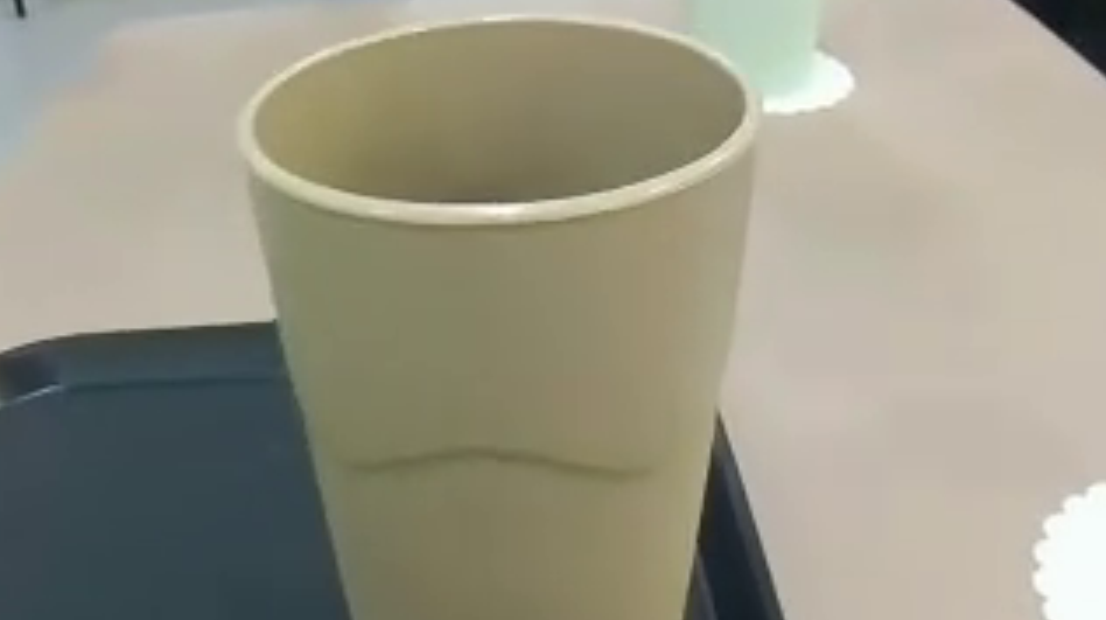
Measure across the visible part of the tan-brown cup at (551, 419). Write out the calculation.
Physical size ≈ 7.0 cm
Edges: (315, 468), (720, 384)
Size in pixels = √((720 − 315)² + (468 − 384)²) = 414 px
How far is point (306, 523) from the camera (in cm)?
35.7
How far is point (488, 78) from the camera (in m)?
0.24
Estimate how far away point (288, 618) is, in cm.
32.7
